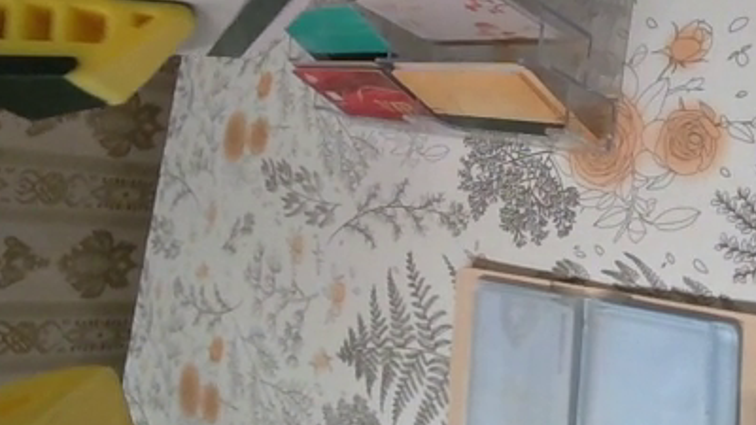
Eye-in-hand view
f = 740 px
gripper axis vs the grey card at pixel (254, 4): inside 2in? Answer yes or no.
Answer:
no
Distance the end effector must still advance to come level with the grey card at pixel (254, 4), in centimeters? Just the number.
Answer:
15.3
